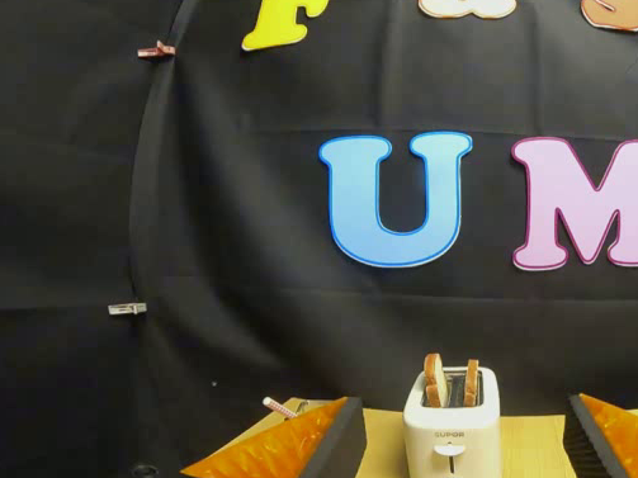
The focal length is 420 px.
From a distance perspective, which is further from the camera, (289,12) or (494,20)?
(289,12)

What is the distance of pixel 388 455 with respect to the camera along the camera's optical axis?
59.9cm

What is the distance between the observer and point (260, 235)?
0.934 metres

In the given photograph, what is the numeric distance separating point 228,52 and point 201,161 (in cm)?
35.0

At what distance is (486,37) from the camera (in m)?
0.806

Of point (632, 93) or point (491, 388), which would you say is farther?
point (632, 93)

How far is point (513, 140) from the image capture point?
768 millimetres

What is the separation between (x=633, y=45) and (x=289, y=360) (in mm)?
1201

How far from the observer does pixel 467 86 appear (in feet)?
2.657

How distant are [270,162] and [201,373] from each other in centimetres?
60.7

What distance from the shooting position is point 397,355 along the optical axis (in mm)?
824

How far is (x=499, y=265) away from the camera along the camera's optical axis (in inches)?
30.03

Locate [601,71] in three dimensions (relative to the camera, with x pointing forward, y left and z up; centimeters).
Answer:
(71.1, -60.6, 45.5)

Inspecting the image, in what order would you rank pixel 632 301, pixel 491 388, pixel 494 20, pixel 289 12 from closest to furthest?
1. pixel 491 388
2. pixel 632 301
3. pixel 494 20
4. pixel 289 12

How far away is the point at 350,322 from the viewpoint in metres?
0.859

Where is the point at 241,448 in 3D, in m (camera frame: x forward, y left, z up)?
(0.114, 0.031, -0.072)

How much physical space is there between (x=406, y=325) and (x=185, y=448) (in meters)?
0.790

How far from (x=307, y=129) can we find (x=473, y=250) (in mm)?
479

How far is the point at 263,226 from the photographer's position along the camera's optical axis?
93.3 cm

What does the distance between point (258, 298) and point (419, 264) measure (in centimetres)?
37.3

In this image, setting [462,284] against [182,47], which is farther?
[182,47]

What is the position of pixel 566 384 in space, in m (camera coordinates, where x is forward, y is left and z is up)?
(0.706, -0.488, -0.364)

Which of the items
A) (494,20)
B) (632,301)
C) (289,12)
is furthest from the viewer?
(289,12)
